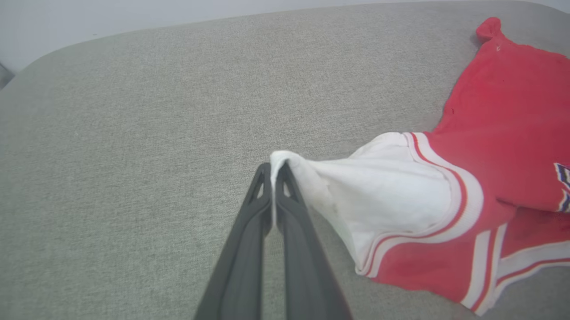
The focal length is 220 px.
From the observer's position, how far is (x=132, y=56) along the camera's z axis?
0.297 m

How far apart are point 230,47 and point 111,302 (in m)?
0.295

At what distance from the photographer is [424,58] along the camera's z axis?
264mm

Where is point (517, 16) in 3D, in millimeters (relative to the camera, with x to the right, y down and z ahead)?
(408, -240, 350)

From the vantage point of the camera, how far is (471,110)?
209 mm

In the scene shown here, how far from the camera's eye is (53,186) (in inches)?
7.04

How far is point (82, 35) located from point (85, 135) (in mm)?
522

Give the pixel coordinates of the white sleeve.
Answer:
[392, 178]

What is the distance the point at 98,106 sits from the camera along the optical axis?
23.4 cm

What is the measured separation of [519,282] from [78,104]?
442 millimetres

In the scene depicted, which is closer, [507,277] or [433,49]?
[507,277]

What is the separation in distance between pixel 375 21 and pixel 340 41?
0.089 meters

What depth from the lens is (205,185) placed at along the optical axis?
176mm

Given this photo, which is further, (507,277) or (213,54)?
(213,54)

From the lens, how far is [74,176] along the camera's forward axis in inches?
7.22

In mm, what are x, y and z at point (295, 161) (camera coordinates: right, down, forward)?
(5, 3, 96)

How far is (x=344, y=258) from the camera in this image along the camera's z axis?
15.0 centimetres

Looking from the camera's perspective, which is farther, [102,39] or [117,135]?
[102,39]
